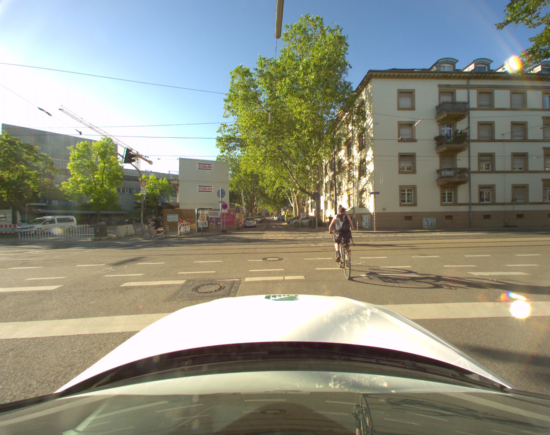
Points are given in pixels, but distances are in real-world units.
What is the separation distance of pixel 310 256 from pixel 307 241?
4.91 meters

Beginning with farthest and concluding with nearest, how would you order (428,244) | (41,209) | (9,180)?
(41,209) → (9,180) → (428,244)

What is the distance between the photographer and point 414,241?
1156cm

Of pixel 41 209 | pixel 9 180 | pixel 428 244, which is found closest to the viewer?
pixel 428 244

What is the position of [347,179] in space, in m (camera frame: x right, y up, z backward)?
(8.97, 4.81, -27.09)

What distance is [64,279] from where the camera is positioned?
5.51 m

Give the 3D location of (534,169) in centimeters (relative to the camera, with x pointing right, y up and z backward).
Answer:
(2606, 472, -2098)

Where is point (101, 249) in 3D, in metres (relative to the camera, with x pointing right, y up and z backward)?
(-9.21, -1.70, -10.71)

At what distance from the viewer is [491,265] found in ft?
20.3

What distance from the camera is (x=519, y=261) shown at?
6.78 meters

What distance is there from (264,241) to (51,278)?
30.2 ft

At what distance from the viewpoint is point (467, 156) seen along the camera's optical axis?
812 inches

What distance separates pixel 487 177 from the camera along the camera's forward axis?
2071 centimetres

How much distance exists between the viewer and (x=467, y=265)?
6231 millimetres

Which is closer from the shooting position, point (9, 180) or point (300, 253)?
point (300, 253)

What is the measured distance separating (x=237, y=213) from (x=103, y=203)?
26.2 metres

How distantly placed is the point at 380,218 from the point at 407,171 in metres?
5.35

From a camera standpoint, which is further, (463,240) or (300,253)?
(463,240)

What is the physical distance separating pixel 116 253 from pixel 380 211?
67.3 ft

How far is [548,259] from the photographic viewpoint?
6.88 metres

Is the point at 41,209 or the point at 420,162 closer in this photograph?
the point at 420,162

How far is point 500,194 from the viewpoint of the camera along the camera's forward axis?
20807mm

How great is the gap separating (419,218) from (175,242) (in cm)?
2193
